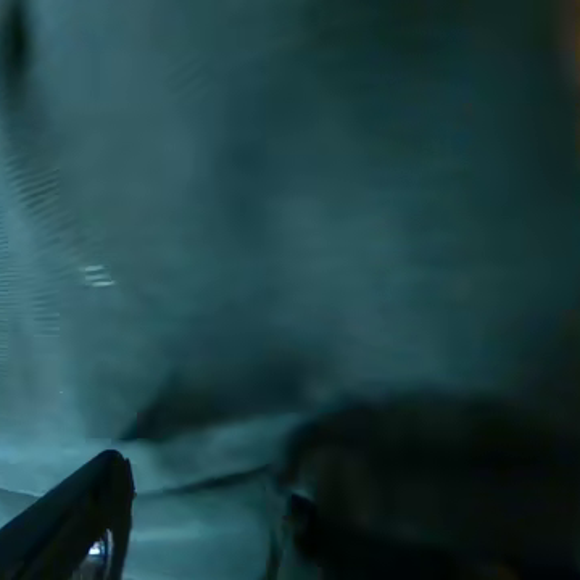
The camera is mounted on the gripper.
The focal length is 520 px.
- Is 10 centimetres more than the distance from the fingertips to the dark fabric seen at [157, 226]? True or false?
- True
